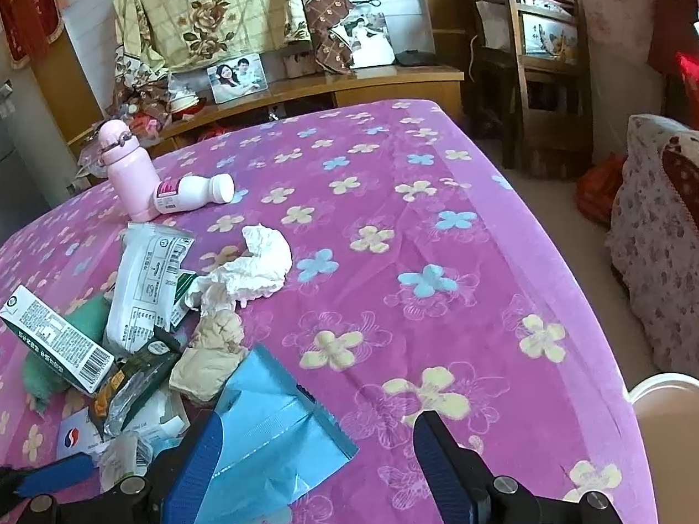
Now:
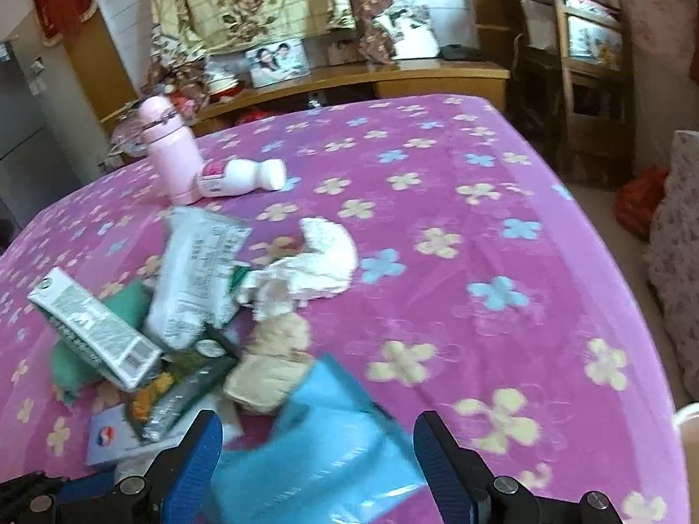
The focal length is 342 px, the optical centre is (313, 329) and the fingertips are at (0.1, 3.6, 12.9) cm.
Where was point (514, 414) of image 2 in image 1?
[443, 391]
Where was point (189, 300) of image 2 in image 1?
[141, 306]
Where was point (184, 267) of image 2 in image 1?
[137, 277]
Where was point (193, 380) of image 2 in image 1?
[145, 378]
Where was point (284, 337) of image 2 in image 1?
[219, 332]
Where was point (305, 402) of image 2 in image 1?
[237, 388]
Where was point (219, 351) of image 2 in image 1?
[165, 349]
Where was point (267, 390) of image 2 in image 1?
[206, 379]
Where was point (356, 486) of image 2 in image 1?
[287, 463]
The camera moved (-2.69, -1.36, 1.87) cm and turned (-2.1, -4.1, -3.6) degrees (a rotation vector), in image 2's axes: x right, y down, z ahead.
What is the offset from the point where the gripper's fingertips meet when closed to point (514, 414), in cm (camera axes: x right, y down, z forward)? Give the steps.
In image 1: (443, 391)
Lens distortion: too large to triangulate
Depth ≈ 16.7 cm
Right of the camera ≈ 11.6 cm
Down from the camera ≈ 4.9 cm
Offset = (right, down, depth) − fingertips = (11.6, 4.9, 16.7) − (0.1, 3.6, 12.9) = (11.5, 1.3, 3.8) cm
Between the fingers? no
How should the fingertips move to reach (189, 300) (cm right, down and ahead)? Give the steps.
In image 1: (141, 306)
Lens distortion: too large to triangulate
Depth ≈ 23.9 cm
Right of the camera ≈ -9.1 cm
Down from the camera ≈ -2.2 cm
Offset = (right, down, depth) − fingertips = (-9.1, -2.2, 23.9) − (0.1, 3.6, 12.9) = (-9.2, -5.8, 11.0) cm
Between the fingers? no
